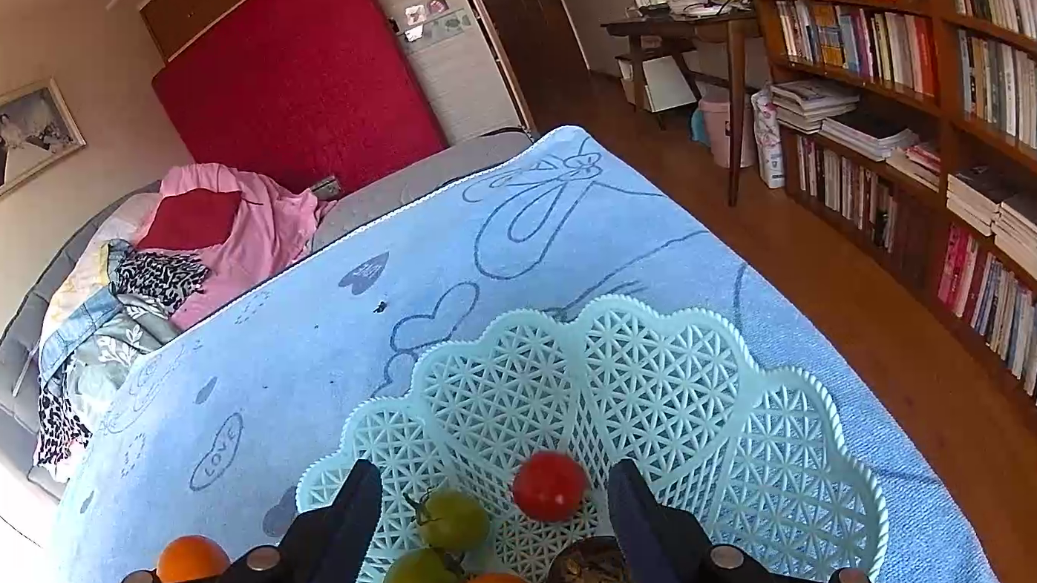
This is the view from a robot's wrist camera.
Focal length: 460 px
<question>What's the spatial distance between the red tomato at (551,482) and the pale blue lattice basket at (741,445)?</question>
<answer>Around 7cm.</answer>
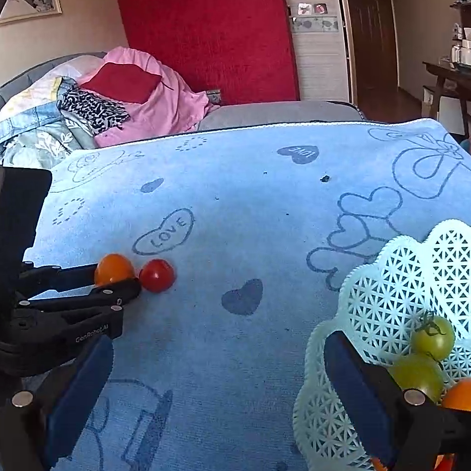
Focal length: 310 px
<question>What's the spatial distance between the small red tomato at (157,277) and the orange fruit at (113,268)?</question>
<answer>Around 4cm.</answer>
